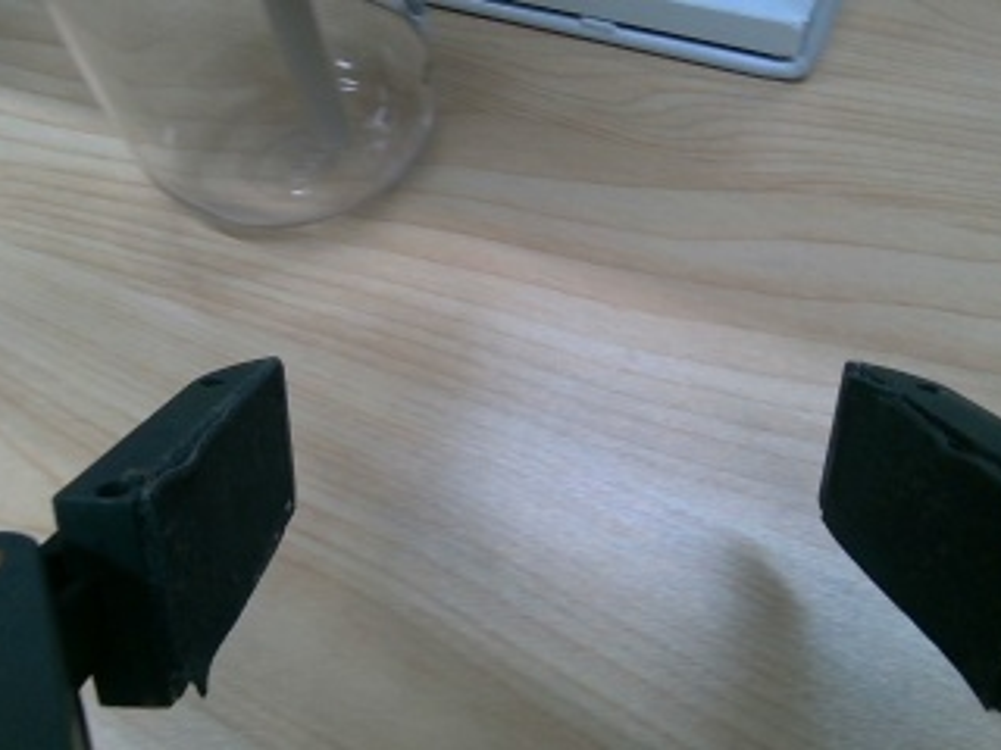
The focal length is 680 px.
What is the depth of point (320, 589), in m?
0.112
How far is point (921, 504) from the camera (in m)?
0.077
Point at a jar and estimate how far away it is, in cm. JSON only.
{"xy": [254, 107], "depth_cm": 18.7}
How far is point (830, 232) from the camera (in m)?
0.151
